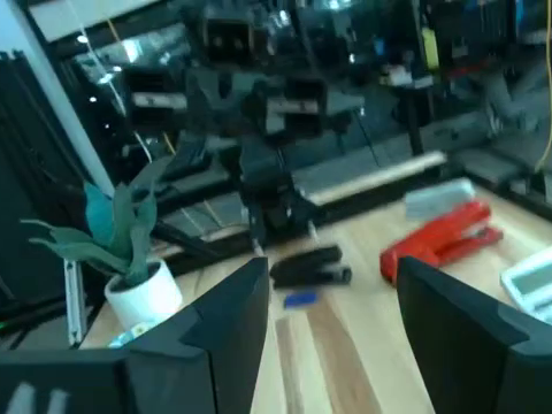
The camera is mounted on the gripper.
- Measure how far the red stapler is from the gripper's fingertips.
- About 0.435 m
